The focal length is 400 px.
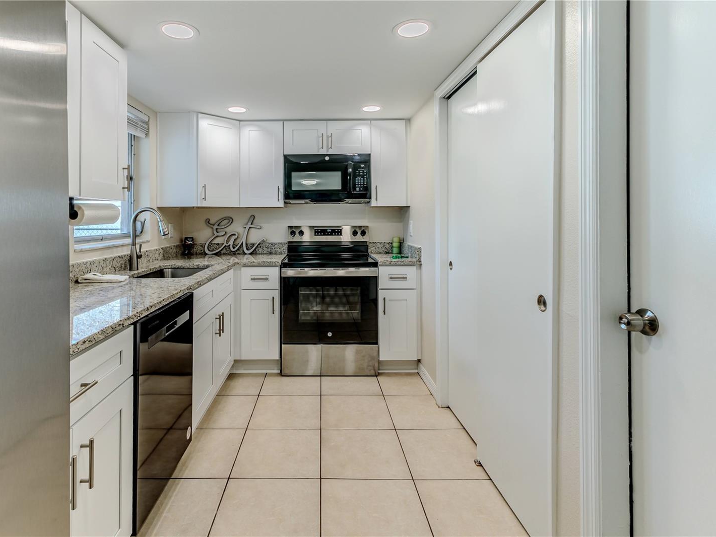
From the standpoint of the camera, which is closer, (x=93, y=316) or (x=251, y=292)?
(x=93, y=316)

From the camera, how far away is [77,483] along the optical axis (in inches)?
43.3

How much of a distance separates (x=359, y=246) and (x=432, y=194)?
124 centimetres

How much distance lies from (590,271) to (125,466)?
1659mm

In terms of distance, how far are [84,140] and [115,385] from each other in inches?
45.2

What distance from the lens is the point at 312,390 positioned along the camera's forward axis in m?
3.06

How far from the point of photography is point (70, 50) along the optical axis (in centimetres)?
166

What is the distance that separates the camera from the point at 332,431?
7.85 feet

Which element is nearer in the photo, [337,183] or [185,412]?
[185,412]

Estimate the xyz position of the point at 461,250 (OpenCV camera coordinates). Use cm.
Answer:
(64, -11, 247)

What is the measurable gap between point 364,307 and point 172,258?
5.89 feet

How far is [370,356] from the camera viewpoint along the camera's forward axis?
3.37 metres

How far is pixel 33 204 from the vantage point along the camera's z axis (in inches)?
15.6

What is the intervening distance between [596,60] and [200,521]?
217 cm

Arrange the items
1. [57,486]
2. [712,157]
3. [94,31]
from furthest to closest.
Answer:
[94,31]
[712,157]
[57,486]

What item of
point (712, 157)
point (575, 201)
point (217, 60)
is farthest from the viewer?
point (217, 60)

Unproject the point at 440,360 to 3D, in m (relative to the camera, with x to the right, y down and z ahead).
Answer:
(0.57, 0.64, 2.75)

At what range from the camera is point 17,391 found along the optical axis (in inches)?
14.7

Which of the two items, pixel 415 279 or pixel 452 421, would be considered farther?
pixel 415 279

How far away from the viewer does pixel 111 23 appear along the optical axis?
6.06 ft

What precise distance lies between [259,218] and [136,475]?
2841mm

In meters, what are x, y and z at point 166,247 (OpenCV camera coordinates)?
(-1.67, -0.18, 3.50)

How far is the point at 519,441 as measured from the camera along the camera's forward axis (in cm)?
161
